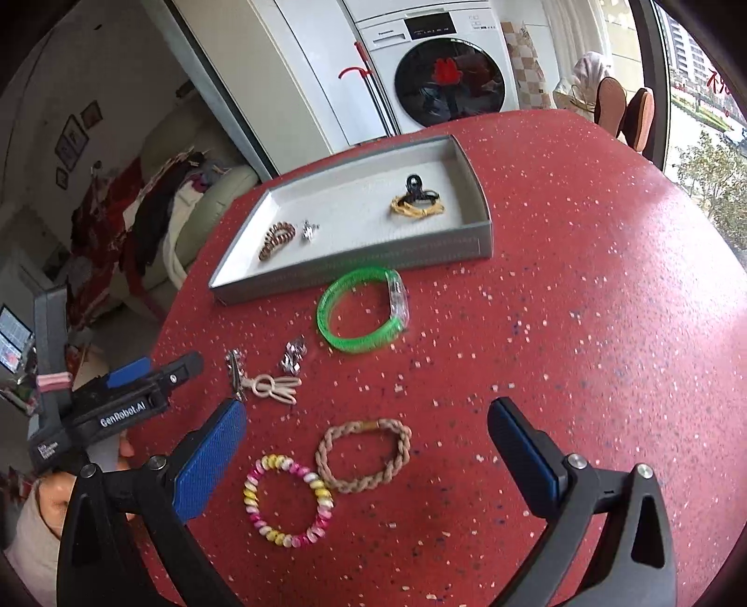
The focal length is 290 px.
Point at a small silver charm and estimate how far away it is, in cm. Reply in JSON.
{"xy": [292, 357], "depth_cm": 22.1}
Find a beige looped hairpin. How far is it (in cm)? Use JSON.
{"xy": [274, 387], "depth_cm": 21.2}
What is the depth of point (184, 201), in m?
0.96
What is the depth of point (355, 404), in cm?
18.6
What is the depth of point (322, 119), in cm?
94.2
